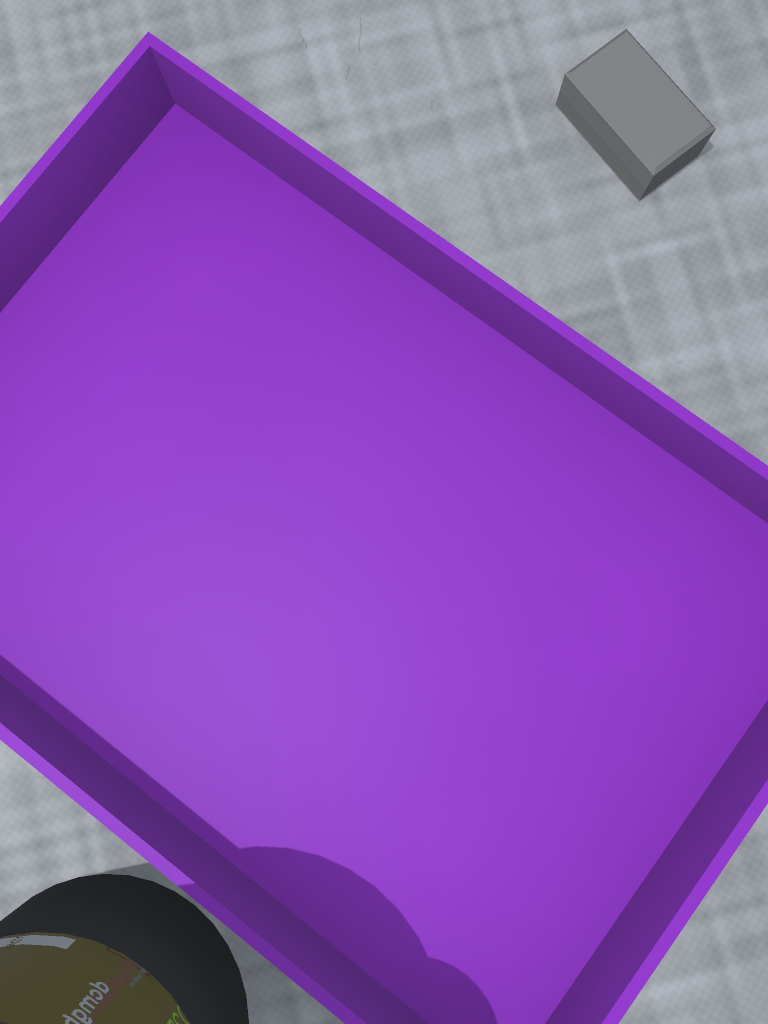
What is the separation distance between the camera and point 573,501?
221 millimetres

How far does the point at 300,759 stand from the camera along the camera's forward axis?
0.702 ft

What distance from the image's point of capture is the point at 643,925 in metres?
0.19

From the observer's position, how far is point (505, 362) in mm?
226

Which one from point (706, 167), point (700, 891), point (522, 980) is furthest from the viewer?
point (706, 167)

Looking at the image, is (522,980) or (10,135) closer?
(522,980)

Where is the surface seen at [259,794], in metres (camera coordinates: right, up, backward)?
(-0.033, -0.075, -0.213)

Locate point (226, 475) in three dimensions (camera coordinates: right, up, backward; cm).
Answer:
(-4.4, 1.0, -22.4)

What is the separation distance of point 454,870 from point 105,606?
0.382 ft

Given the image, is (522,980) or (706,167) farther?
(706,167)

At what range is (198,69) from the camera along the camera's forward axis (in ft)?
0.70

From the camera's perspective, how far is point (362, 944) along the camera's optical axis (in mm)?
208

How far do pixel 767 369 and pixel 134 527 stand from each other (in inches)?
7.20

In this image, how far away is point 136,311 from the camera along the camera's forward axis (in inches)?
9.08

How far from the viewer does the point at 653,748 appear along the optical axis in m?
0.21

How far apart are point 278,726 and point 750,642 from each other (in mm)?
128

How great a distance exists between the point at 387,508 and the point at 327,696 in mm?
53
